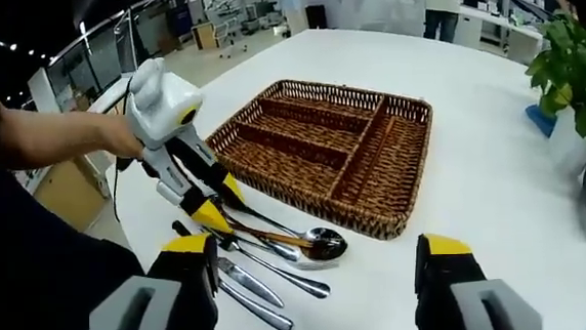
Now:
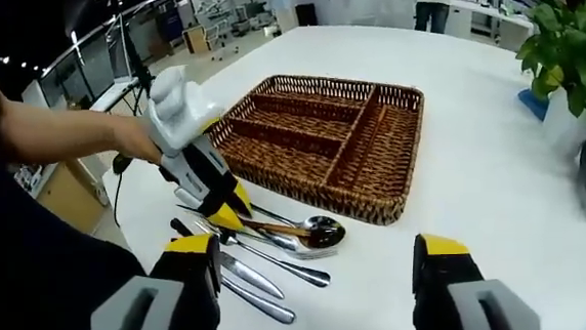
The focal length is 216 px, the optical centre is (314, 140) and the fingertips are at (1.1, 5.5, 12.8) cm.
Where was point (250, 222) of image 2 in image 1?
[253, 230]
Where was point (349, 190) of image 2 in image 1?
[354, 203]
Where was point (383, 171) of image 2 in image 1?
[388, 185]
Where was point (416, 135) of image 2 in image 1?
[423, 150]
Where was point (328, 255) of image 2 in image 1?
[329, 267]
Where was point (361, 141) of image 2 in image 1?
[367, 153]
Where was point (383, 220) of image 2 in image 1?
[386, 236]
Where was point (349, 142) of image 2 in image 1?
[356, 154]
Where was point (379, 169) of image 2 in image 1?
[384, 183]
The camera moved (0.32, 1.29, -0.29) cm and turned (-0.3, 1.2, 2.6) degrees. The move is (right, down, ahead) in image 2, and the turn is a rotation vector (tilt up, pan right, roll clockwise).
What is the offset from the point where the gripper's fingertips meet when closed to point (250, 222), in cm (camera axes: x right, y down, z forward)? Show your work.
Same point in image 1: (253, 230)
Lens distortion: too large to triangulate
Depth ≈ 27.1 cm
Right of the camera ≈ -8.7 cm
Down from the camera ≈ 11.3 cm
From the fingertips = (right, down, depth) − fingertips = (-8.7, 11.3, 27.1) − (1.1, 5.5, 12.8) = (-9.8, 5.8, 14.3) cm
Between the fingers? no
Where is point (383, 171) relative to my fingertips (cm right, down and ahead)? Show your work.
Same point in image 1: (388, 185)
Lens distortion: small
Corrected for the turn = (388, 185) rotated by (0.3, -1.2, -2.6) degrees = (385, 180)
Parallax in y = 180 − 171 = 9 px, too small to triangulate
Depth ≈ 29.9 cm
Right of the camera ≈ 10.0 cm
Down from the camera ≈ 4.5 cm
From the fingertips = (right, down, depth) − fingertips = (10.0, 4.5, 29.9) − (1.1, 5.5, 12.8) = (8.9, -1.0, 17.1) cm
Between the fingers? no
